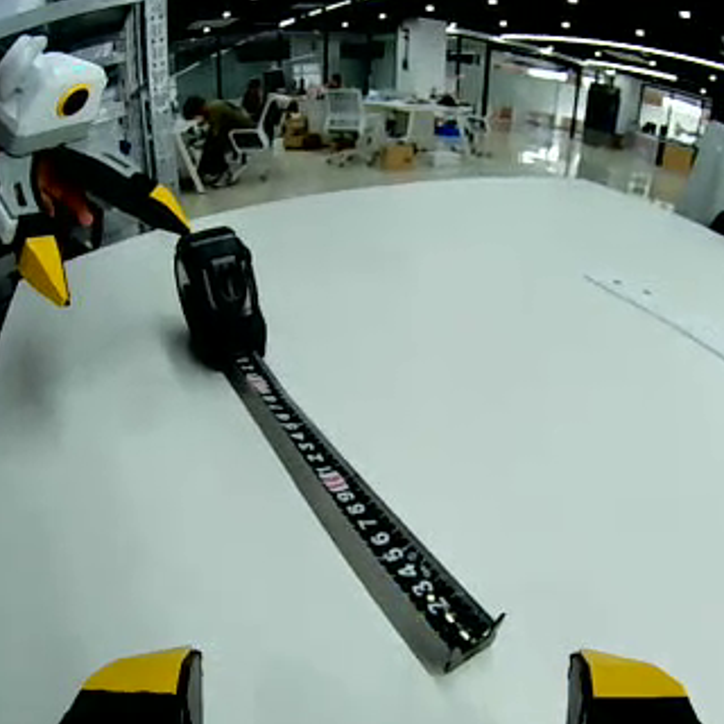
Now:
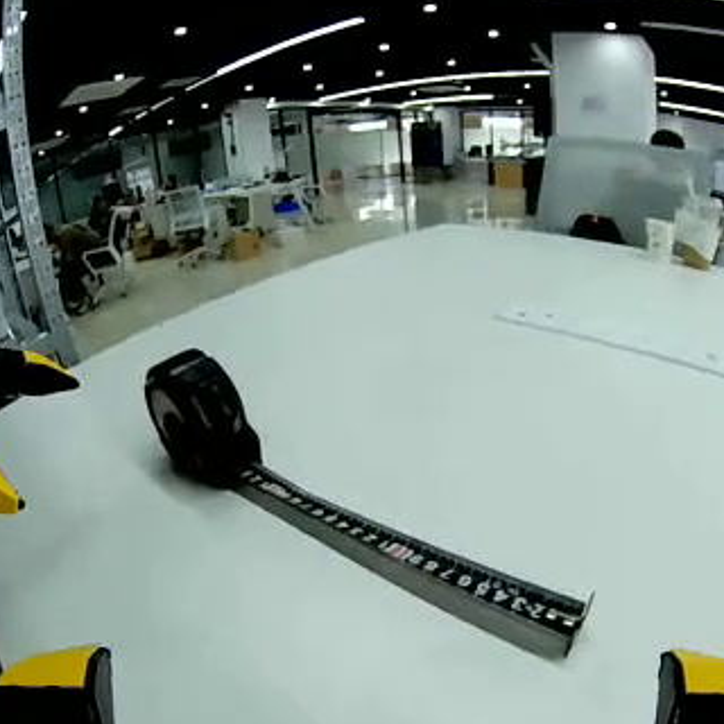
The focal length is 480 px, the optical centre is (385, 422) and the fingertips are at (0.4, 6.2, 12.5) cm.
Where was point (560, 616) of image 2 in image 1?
[459, 623]
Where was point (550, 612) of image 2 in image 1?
[452, 613]
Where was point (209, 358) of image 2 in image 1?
[236, 238]
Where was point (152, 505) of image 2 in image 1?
[149, 366]
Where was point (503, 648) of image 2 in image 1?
[391, 634]
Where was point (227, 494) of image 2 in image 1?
[217, 375]
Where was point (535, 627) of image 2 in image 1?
[424, 624]
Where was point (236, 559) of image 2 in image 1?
[196, 443]
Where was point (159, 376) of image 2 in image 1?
[183, 246]
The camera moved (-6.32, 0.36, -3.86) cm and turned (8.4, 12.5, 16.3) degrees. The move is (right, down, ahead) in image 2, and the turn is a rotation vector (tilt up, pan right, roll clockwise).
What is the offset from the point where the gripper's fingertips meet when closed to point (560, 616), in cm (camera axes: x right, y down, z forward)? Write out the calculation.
In image 1: (459, 623)
Lens distortion: too large to triangulate
Depth by eye: about 19.4 cm
Right of the camera: about 7.9 cm
Down from the camera: about 8.7 cm
Offset = (right, down, depth) - fingertips = (7.9, 8.7, 19.4) - (0.4, 6.2, 12.5) = (7.5, 2.5, 6.9) cm
Between the fingers? no
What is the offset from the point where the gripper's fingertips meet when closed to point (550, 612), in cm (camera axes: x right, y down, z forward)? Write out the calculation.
In image 1: (452, 613)
Lens distortion: too large to triangulate
Depth by eye: about 19.7 cm
Right of the camera: about 7.5 cm
Down from the camera: about 8.6 cm
Offset = (right, down, depth) - fingertips = (7.5, 8.6, 19.7) - (0.4, 6.2, 12.5) = (7.1, 2.4, 7.2) cm
Between the fingers? no
